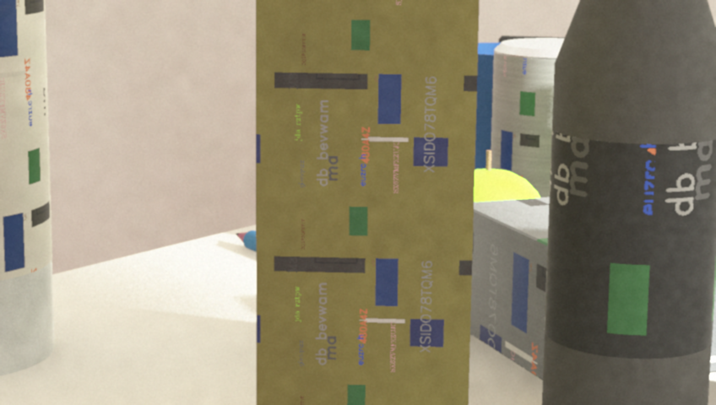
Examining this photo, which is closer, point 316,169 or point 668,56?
point 316,169

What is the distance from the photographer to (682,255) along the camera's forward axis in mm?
535

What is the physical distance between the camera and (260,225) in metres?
0.487

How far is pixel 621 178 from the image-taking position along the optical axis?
0.528 m

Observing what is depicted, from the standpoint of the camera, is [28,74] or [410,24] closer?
[410,24]

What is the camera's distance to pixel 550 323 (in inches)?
22.08

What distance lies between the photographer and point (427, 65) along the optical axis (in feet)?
1.556

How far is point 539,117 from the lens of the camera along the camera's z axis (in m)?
0.867

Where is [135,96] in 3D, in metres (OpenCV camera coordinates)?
(-0.589, -0.281, 4.148)

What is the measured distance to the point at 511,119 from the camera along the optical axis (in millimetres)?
878

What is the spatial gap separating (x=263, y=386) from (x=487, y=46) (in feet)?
1.801

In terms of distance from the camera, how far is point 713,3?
3.825 m

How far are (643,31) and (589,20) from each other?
0.020 m

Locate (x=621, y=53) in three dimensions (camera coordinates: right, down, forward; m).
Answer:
(0.088, -0.050, 0.523)

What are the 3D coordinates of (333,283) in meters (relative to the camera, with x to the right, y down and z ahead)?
(-0.008, 0.025, 0.489)

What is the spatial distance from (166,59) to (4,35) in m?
3.527

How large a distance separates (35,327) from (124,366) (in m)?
0.041

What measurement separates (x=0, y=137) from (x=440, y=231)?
0.723ft

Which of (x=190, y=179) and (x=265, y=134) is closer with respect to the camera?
(x=265, y=134)

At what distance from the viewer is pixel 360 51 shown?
474 millimetres

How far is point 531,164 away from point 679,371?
340 millimetres

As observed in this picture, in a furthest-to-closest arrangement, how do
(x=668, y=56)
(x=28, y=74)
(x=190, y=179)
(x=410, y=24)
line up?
(x=190, y=179) → (x=28, y=74) → (x=668, y=56) → (x=410, y=24)

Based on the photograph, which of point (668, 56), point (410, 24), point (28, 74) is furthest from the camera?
point (28, 74)
